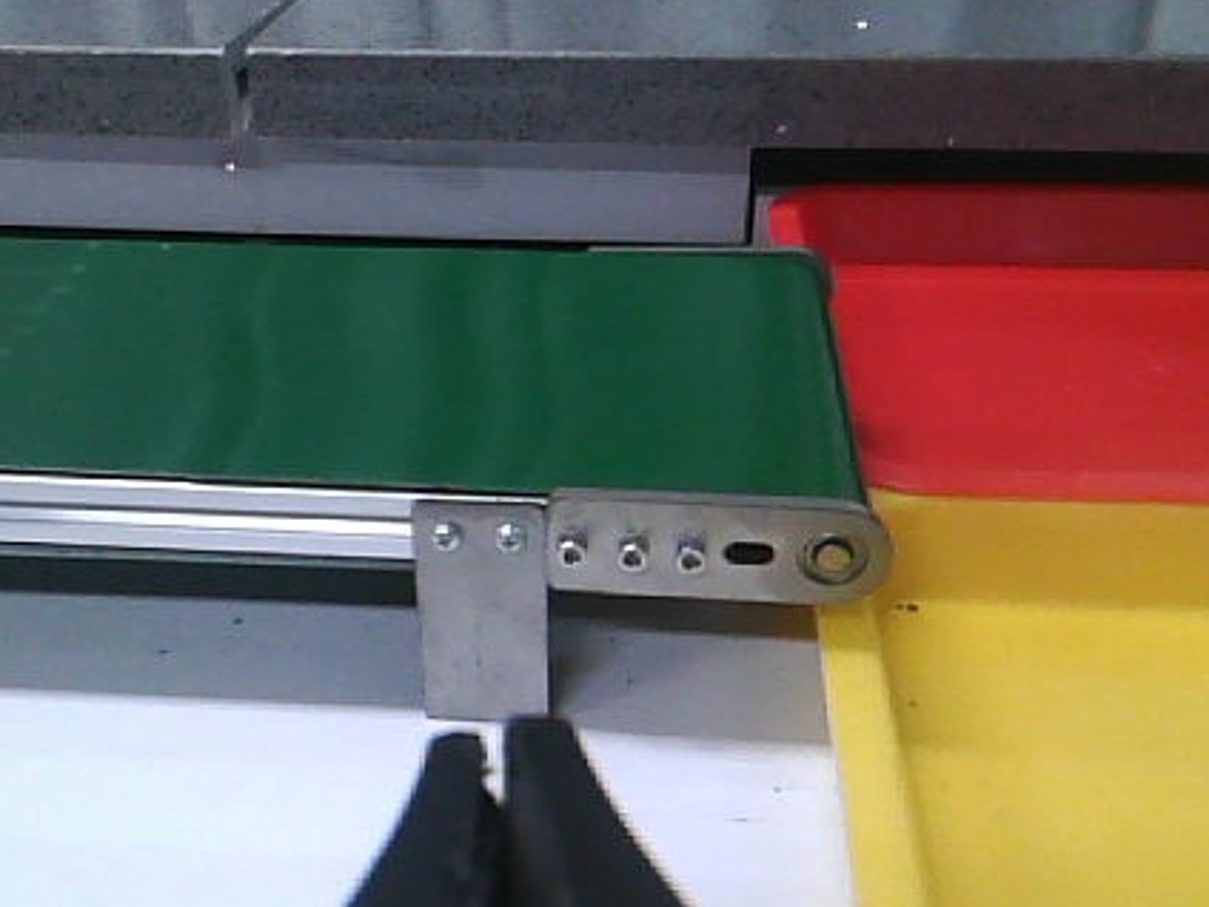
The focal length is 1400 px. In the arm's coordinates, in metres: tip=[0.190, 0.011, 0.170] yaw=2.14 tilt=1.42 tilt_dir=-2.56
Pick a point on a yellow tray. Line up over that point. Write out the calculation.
Yellow tray: at (1184, 828)
Spot straight below the gripper: below the picture
Gap right in the picture: about 0.147 m
Gap up in the picture: about 0.160 m
Picture right, in the arm's axes = (cos(yaw), sin(yaw)) = (cos(2.14), sin(2.14)) = (-0.539, 0.842)
Picture up, in the arm's axes = (-sin(yaw), cos(yaw)) = (-0.842, -0.539)
Move = gap right * picture right + gap up * picture up = 0.147 * (-0.539, 0.842) + 0.160 * (-0.842, -0.539) = (-0.214, 0.038) m
New position = tip + move = (0.190, 0.011) + (-0.214, 0.038) = (-0.024, 0.049) m
Distance to move = sqrt((-0.214)^2 + 0.038^2) = 0.217 m
Lined up to begin with (within 0.02 m)? 0.217 >= 0.02, so no
